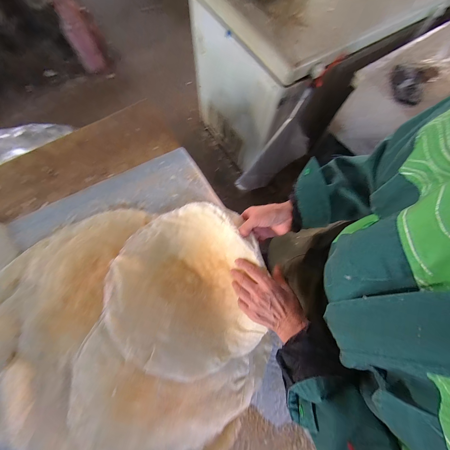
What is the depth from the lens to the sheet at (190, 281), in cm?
41.3
